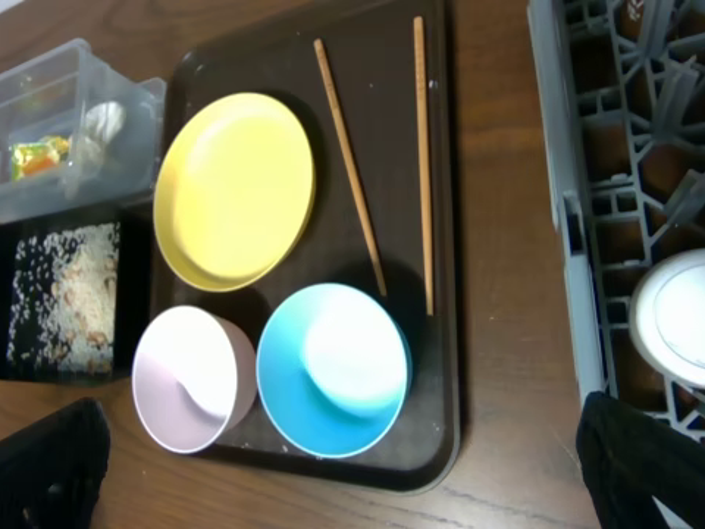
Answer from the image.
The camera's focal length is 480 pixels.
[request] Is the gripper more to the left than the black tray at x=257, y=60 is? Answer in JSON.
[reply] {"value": false}
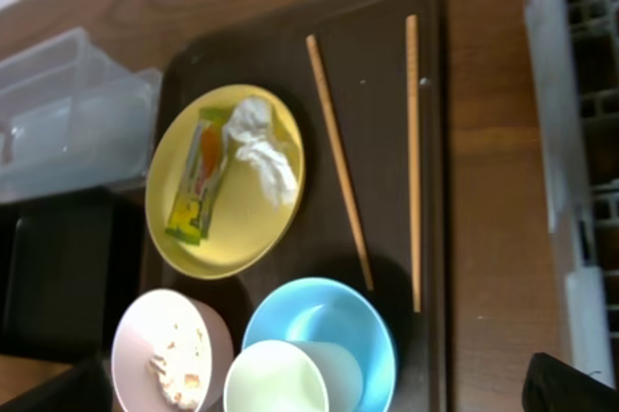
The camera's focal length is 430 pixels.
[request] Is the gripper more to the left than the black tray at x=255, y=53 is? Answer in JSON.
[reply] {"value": false}
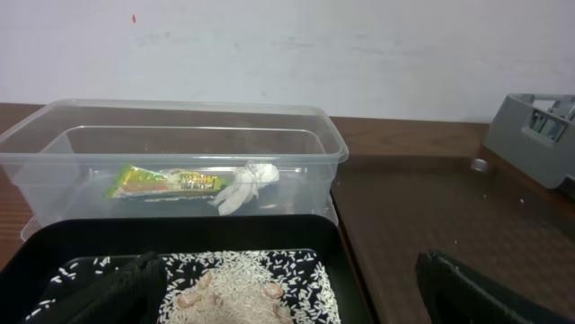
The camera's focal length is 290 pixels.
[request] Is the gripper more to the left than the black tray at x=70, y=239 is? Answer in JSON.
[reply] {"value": false}
